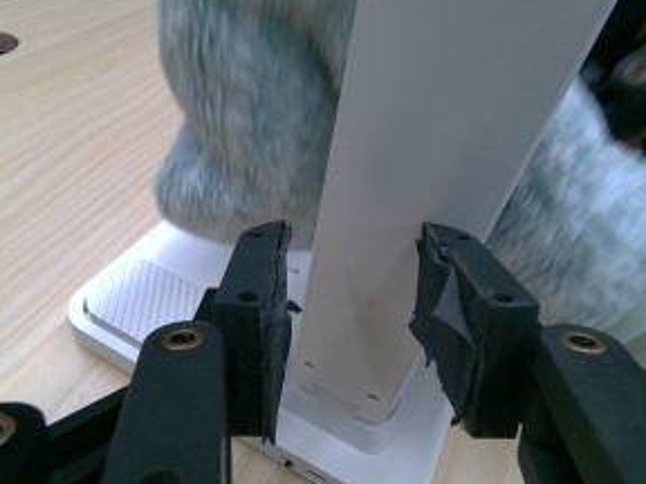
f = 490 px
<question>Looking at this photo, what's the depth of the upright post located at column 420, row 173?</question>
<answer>About 0.099 m.</answer>
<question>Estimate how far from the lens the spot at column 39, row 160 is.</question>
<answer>About 0.302 m.</answer>
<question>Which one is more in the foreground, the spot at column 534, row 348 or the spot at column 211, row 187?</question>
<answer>The spot at column 534, row 348.</answer>
